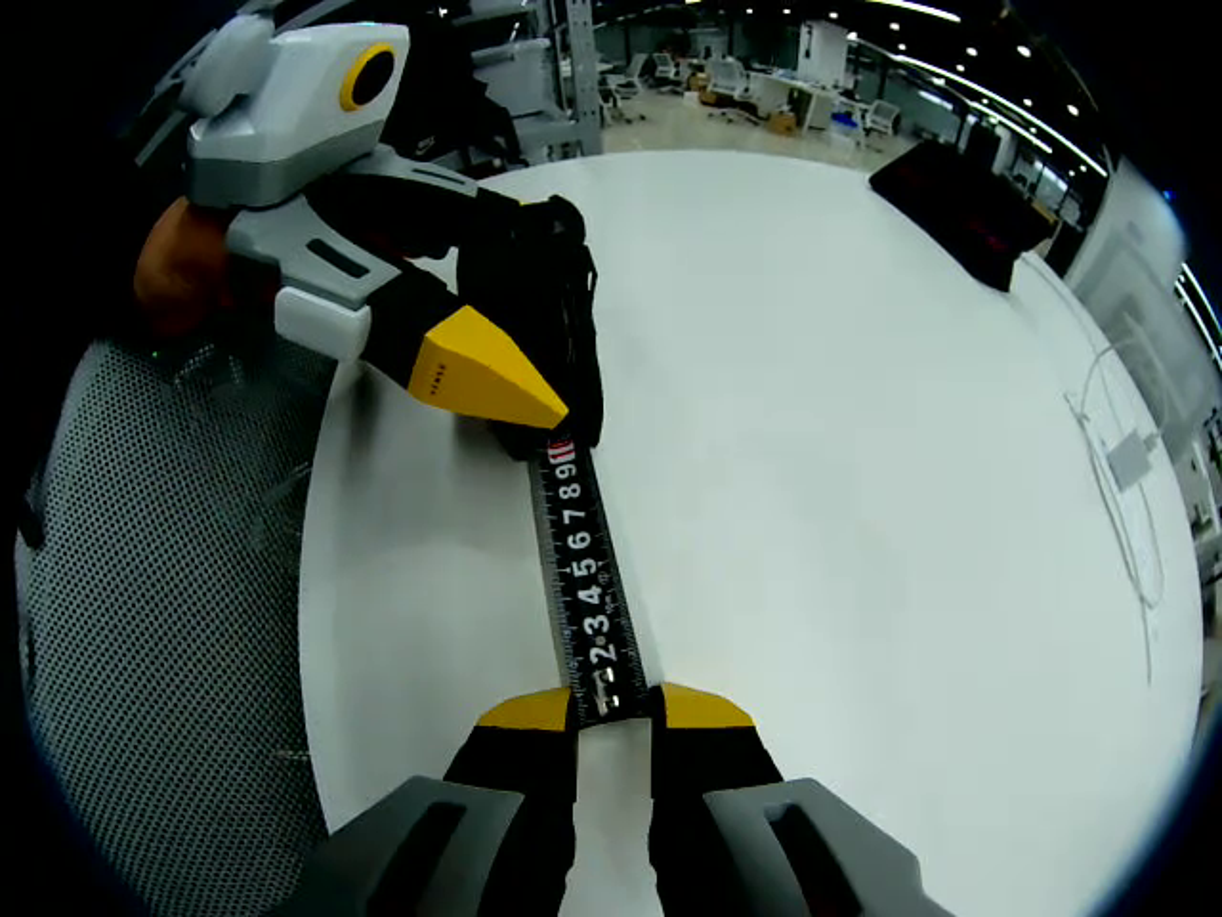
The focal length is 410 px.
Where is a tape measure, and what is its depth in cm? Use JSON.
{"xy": [592, 621], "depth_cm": 11.5}
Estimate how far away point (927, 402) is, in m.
0.17
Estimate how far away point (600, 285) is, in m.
0.23
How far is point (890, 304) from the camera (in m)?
0.21
